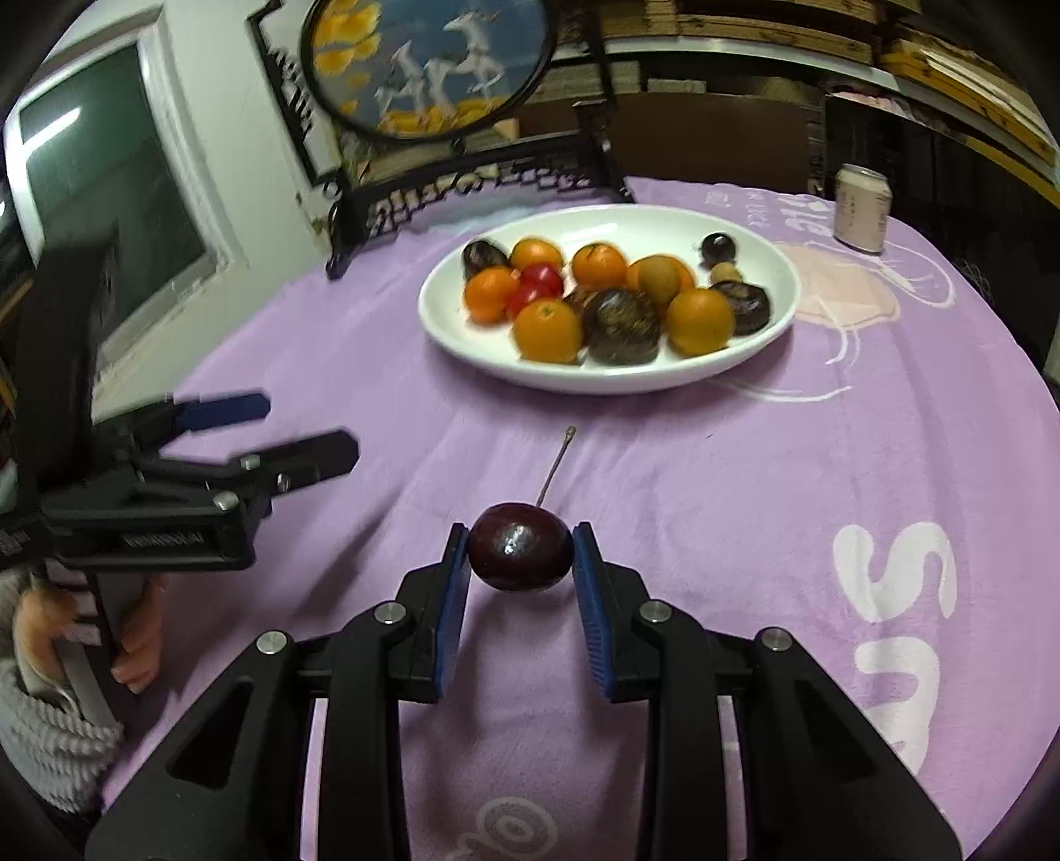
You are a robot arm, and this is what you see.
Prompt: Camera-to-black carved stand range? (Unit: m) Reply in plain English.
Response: The black carved stand is at a depth of 0.445m.

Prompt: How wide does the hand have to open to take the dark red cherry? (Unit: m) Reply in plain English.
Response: Width-wise, the dark red cherry comes in at 0.030m.

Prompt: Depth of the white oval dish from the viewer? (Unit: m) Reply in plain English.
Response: Relative to the camera, the white oval dish sits at a depth of 0.167m.

